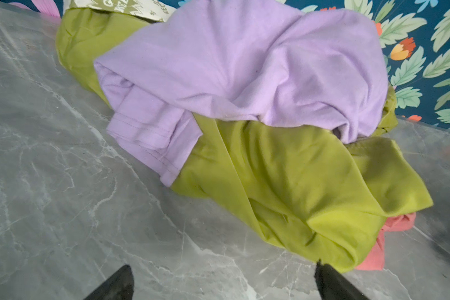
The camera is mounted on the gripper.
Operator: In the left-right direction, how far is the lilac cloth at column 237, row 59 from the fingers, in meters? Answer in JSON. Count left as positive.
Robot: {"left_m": -0.013}
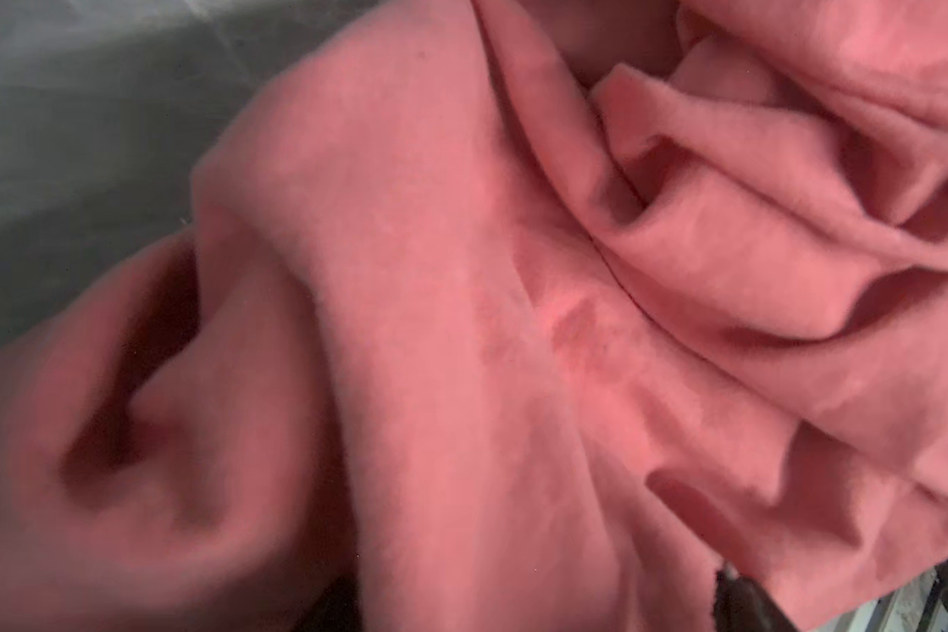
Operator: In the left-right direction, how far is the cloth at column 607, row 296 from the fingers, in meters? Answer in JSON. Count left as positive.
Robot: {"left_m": -0.013}
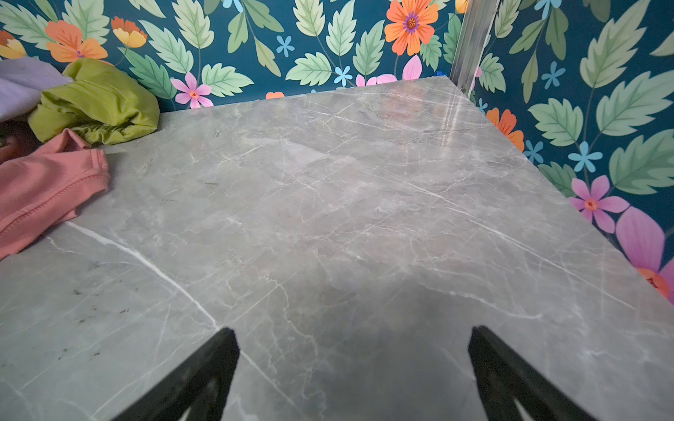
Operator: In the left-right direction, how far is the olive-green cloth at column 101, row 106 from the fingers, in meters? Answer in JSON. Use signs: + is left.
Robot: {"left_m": 0.310}
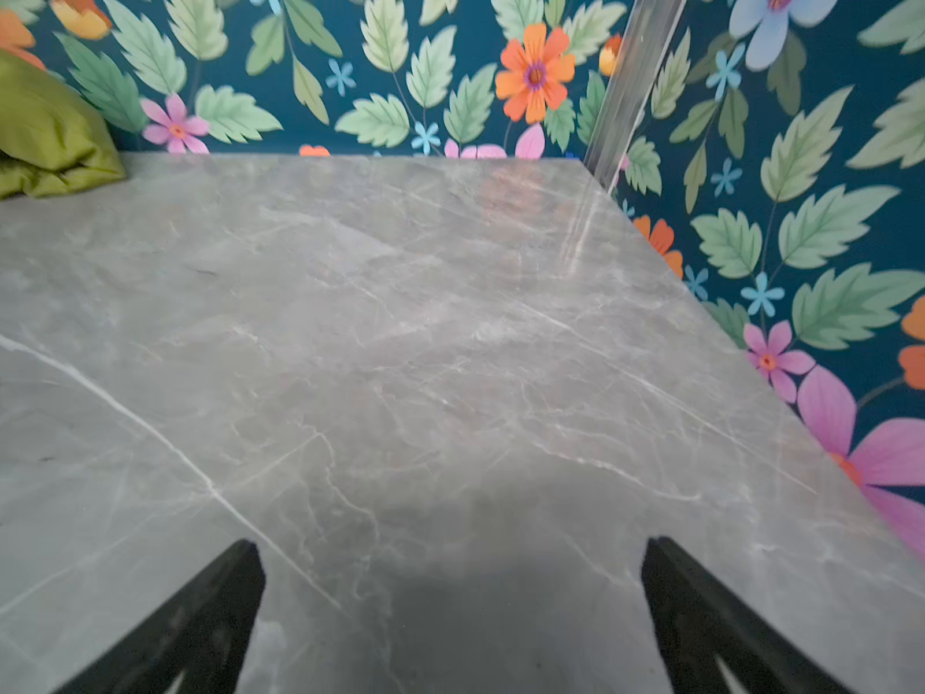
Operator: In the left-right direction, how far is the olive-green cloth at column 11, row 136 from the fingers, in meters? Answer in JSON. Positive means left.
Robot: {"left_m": 0.315}
